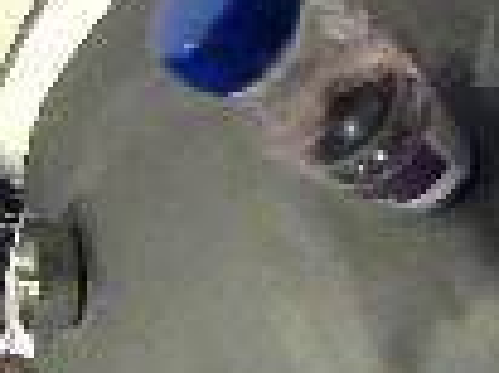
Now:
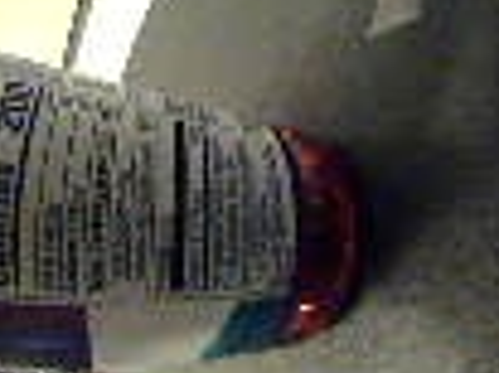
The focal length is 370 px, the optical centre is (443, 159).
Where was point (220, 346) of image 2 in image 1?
[446, 197]
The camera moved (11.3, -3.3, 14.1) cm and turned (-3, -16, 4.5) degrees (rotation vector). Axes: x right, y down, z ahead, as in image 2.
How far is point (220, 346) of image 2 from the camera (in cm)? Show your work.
In image 1: (446, 197)
Lens distortion: too large to triangulate
Estimated depth ≈ 6.9 cm
